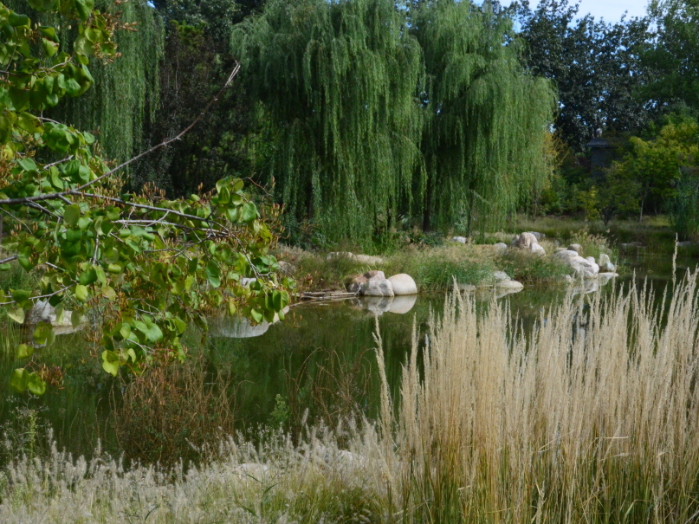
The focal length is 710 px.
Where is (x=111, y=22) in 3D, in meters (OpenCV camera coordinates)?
(-0.88, -0.89, 2.62)

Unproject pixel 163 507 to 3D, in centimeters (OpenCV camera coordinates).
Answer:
(-94, 124, 353)

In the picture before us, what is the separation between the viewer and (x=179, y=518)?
3377mm

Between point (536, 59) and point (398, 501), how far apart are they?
38353 millimetres

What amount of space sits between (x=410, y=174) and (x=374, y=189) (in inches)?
48.0

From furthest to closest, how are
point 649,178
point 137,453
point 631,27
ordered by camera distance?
point 631,27 > point 649,178 > point 137,453

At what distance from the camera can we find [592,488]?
2.72m

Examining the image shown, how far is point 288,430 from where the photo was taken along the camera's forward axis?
5.68 m

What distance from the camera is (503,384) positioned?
8.98 feet

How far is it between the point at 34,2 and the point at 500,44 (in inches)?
706

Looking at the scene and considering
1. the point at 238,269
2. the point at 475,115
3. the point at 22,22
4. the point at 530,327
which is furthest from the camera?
the point at 475,115

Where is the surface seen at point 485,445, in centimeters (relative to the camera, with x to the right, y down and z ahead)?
(48, 65, 252)

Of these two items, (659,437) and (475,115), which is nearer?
(659,437)

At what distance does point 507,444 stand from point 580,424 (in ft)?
1.03

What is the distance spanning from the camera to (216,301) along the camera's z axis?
268cm

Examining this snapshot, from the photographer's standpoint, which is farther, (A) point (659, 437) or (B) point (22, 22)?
(A) point (659, 437)

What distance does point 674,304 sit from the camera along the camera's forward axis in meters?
3.14

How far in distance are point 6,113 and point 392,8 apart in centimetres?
1343

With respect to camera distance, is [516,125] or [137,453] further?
[516,125]

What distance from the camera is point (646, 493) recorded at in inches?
110

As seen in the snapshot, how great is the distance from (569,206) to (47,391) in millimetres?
30146

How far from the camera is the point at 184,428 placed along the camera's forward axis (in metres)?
5.39

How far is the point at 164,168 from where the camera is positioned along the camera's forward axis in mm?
16967
